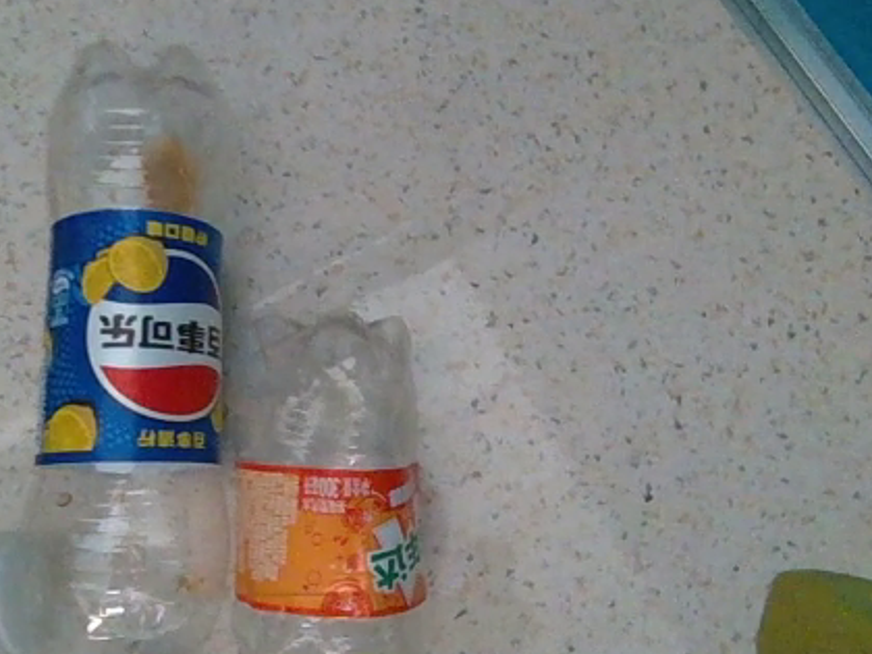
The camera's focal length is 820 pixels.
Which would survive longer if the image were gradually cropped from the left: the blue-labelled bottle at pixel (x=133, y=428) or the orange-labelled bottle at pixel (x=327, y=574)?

The orange-labelled bottle.

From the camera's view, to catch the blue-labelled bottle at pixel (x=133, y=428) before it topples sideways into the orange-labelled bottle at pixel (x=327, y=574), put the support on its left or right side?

Right.

